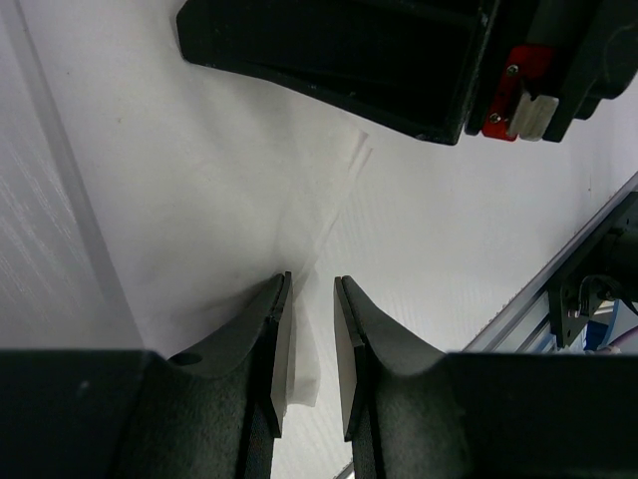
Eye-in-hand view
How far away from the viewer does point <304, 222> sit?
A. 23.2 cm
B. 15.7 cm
B
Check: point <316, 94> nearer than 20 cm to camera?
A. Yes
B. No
A
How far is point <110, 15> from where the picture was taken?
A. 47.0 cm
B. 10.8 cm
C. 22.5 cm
B
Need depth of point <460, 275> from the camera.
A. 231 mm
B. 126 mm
A
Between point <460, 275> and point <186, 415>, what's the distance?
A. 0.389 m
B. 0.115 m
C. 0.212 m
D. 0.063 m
C
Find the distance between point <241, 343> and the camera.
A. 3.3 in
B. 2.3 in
A
